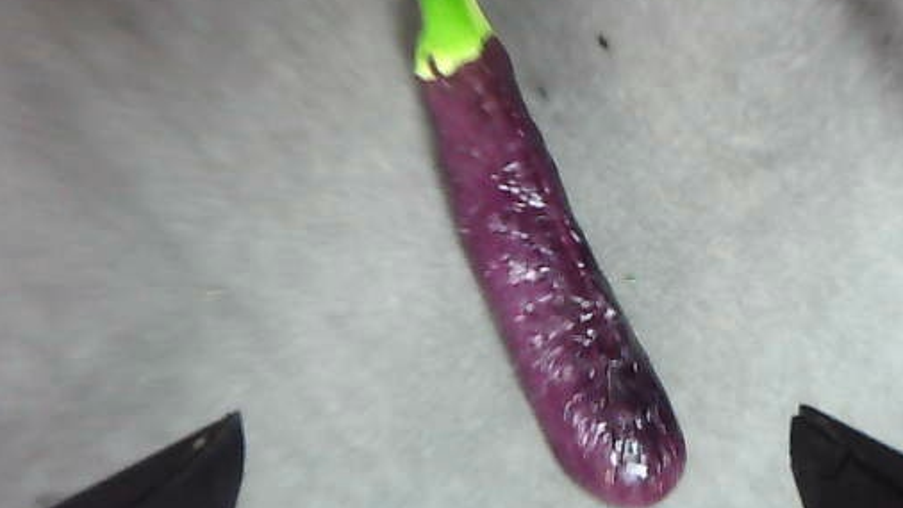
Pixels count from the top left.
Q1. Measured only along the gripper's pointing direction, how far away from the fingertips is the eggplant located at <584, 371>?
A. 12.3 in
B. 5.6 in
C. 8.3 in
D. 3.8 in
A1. D. 3.8 in

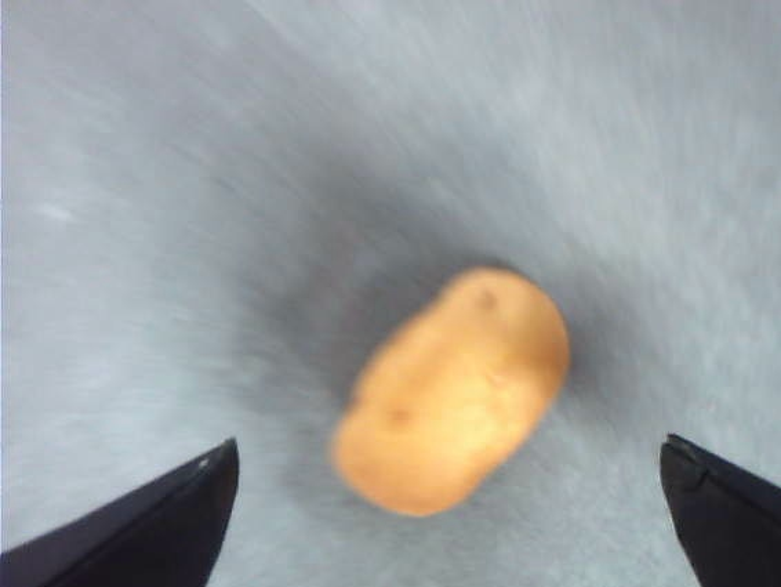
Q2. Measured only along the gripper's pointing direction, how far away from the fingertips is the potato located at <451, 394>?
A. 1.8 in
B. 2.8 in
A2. B. 2.8 in

